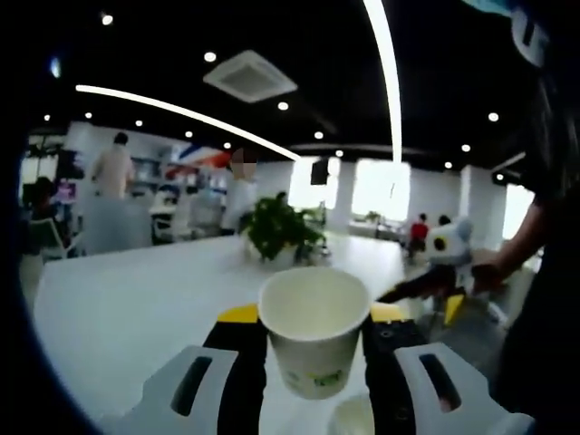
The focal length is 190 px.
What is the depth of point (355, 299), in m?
0.102
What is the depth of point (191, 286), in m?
0.533
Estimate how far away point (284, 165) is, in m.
6.145
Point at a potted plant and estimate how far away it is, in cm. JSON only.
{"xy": [278, 231], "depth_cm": 76.0}
